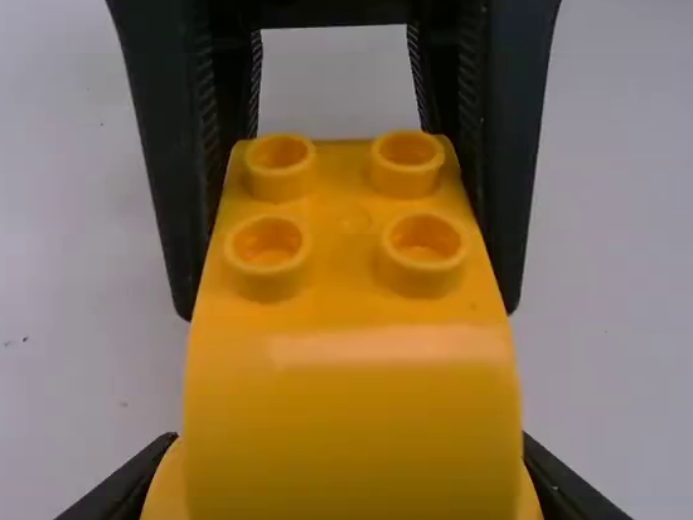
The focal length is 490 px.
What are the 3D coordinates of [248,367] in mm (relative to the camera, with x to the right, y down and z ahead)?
(-10, 11, 48)

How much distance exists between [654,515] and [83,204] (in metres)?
0.168

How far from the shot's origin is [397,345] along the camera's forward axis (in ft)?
0.162

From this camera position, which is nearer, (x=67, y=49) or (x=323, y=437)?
(x=323, y=437)

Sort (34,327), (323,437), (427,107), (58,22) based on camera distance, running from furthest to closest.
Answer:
(58,22) → (34,327) → (427,107) → (323,437)

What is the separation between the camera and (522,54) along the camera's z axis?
5.9 centimetres

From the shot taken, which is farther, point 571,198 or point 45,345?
point 571,198

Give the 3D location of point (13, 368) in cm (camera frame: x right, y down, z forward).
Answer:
(-8.0, 2.6, 11.5)

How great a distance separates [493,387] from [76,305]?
0.380ft

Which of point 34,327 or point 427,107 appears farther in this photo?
point 34,327

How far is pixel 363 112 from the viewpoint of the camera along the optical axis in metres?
0.185

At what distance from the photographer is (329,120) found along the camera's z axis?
182 mm

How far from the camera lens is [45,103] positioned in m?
0.186

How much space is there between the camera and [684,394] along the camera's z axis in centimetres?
11.4

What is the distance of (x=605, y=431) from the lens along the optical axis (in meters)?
0.108

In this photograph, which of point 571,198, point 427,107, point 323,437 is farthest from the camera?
point 571,198

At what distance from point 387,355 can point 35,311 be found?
11.4cm

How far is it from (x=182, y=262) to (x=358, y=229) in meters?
0.023

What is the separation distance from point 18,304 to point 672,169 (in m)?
0.205

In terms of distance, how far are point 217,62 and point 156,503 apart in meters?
0.076

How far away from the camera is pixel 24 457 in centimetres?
10.1

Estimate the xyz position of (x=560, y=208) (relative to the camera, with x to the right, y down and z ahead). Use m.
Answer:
(0.066, -0.016, 0.154)

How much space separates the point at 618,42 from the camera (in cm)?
22.4
